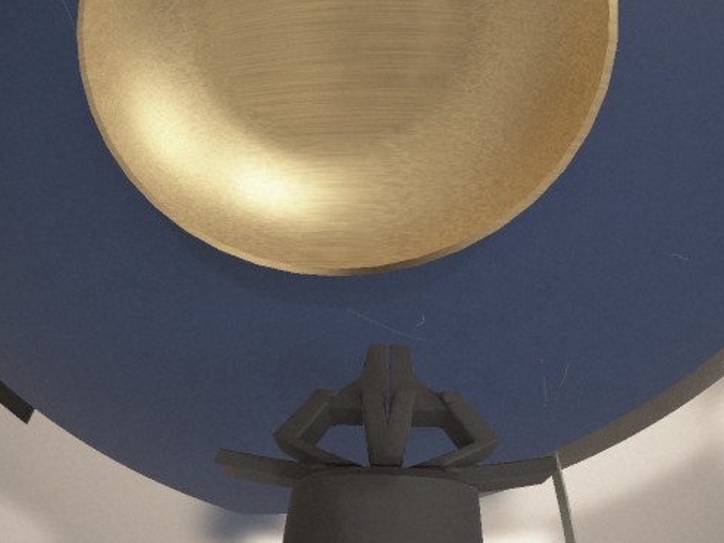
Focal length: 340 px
Of the two, the surface at (105, 323) and the bowl at (345, 66), the farther is the surface at (105, 323).
Measured point to point, the surface at (244, 43) and the bowl at (345, 66) are 3.6 cm apart.
Measured from the camera, the surface at (52, 261) sits behind the surface at (244, 43) by 7.7 cm.
Compared with the surface at (604, 278), the surface at (106, 411) is farther from the lens by 17.7 cm.
The surface at (190, 351) lies at roughly 20.8 cm from the camera.
The camera is separated from the surface at (200, 429) by 30.0 cm.
